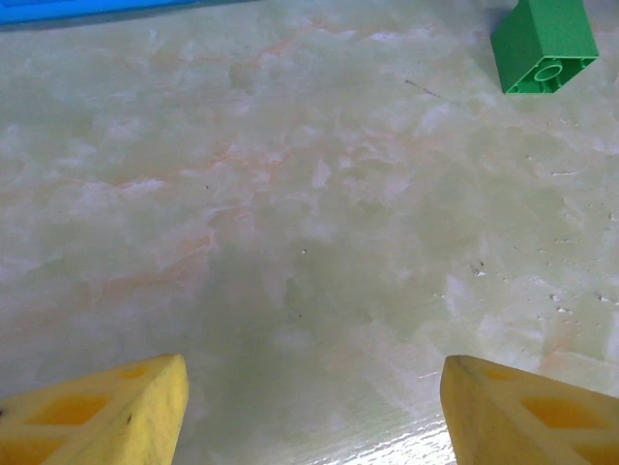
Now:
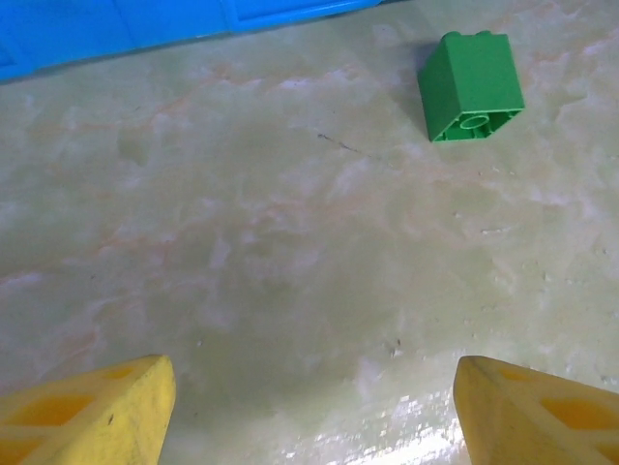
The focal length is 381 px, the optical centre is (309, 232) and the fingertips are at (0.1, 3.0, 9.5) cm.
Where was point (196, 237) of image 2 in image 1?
[300, 160]
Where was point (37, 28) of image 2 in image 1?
out of view
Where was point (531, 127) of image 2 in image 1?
[592, 87]
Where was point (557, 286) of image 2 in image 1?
out of view
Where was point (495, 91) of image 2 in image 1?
[571, 38]
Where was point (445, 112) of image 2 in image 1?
[522, 61]
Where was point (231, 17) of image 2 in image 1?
out of view
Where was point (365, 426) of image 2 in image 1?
[454, 336]
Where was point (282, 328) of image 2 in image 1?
[378, 244]
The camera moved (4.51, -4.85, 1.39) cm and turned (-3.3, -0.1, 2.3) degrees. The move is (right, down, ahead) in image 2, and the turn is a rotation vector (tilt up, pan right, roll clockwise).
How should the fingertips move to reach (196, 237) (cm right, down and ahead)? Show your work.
Same point in image 1: (300, 160)
Lens distortion: small
With the camera's turn undone = (300, 160) rotated by (3.3, 0.1, -2.3) degrees = (297, 137)
Disparity in x = 297 − 196 = 101 px
Pixels from centre = 297 − 309 = -12 px
Depth = (focal length × move right − pixels from centre × move ahead) ÷ disparity = (381 × 4.51 − (-12) × 1.39) ÷ 101 = (1718.31 − (-16.68)) ÷ 101 = 1734.99 ÷ 101 = 17.2 cm
Right of the camera = (x − centre x) × depth ÷ focal length = (196 − 309) × 17.2 ÷ 381 = -5.1 cm
Down from the camera = (y − centre y) × depth ÷ focal length = (237 − 232) × 17.2 ÷ 381 = 0.2 cm
From the fingertips = (right, down, depth) − fingertips = (-5.1, 0.2, 17.2) − (0.1, 3.0, 9.5) = (-5.2, -2.8, 7.7) cm
Is that point where the fingertips would close? no
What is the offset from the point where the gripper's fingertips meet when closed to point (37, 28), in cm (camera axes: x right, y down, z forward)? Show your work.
Same point in image 1: out of view, so can't triangulate
Depth ≈ 13.6 cm
Right of the camera = (x − centre x) × depth ÷ focal length = (37 − 309) × 13.6 ÷ 381 = -9.7 cm
Down from the camera = (y − centre y) × depth ÷ focal length = (28 − 232) × 13.6 ÷ 381 = -7.3 cm
From the fingertips = (right, down, depth) − fingertips = (-9.7, -7.3, 13.6) − (0.1, 3.0, 9.5) = (-9.8, -10.3, 4.1) cm
Is that point where the fingertips would close? no
